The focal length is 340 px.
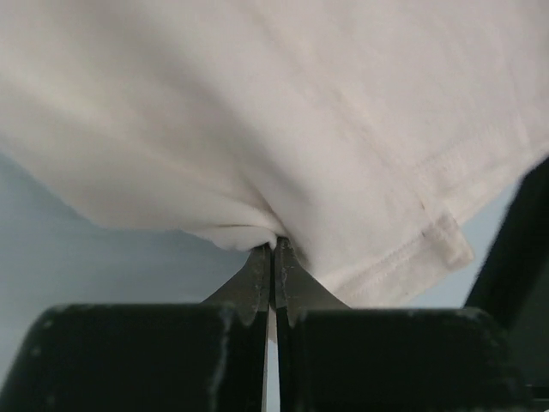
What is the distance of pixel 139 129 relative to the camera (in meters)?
0.118

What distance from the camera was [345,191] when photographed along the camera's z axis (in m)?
0.134

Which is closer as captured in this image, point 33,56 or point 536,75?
point 33,56

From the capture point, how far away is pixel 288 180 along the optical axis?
0.127m

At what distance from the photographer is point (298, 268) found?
105 millimetres

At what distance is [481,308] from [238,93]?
17.3cm

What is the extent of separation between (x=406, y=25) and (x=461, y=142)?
5.4 cm

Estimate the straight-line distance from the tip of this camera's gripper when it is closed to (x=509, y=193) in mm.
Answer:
117

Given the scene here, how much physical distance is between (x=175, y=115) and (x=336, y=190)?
0.219ft

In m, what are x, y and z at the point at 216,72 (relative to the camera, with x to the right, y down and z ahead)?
(-0.020, -0.044, 0.111)

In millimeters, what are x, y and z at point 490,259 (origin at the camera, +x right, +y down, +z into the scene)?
(112, 28, 171)

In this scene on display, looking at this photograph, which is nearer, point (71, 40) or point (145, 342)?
point (145, 342)

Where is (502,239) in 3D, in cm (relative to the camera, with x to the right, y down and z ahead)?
(11.6, 1.8, 16.7)

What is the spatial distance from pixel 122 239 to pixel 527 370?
0.816 ft

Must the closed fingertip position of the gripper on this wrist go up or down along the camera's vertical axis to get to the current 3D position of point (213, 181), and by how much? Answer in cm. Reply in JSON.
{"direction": "up", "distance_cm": 2.7}

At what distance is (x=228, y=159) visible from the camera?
0.126 metres

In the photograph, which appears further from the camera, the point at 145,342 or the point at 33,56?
the point at 33,56

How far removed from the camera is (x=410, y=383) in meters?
0.029

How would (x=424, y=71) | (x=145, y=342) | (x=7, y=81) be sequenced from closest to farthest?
(x=145, y=342)
(x=7, y=81)
(x=424, y=71)

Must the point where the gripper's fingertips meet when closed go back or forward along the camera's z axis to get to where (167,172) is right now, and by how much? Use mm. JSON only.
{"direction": "back", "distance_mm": 26}

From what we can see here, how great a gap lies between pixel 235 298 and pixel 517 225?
0.157 meters

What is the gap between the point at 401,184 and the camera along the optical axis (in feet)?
0.464

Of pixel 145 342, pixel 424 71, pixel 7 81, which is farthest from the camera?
pixel 424 71

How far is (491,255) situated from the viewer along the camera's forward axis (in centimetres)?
17.0

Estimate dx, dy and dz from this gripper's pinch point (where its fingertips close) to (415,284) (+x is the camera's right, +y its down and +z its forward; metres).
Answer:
(0.070, 0.021, 0.012)

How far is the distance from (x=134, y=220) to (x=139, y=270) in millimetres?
26

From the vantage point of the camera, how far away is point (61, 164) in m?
0.115
